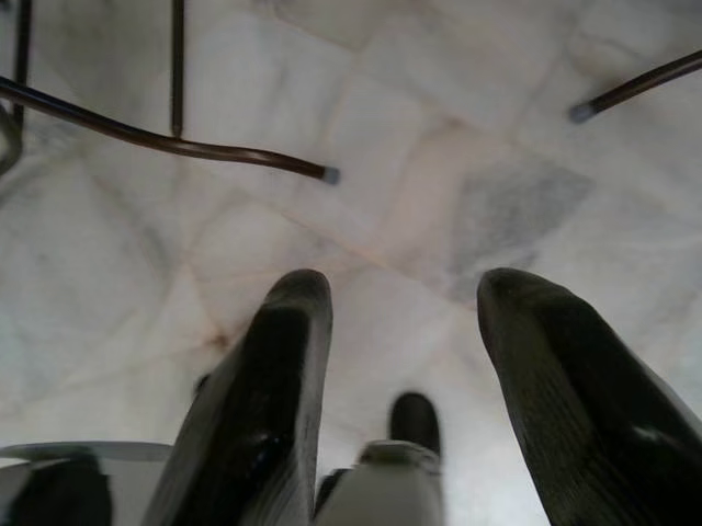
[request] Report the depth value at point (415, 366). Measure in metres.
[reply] 0.631 metres
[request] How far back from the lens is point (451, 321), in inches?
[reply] 24.9 inches
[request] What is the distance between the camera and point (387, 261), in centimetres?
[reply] 66.0 centimetres
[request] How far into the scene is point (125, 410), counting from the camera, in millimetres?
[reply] 696 millimetres
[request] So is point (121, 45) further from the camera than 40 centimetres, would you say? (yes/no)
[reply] Yes
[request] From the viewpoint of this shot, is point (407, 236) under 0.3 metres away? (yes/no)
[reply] No
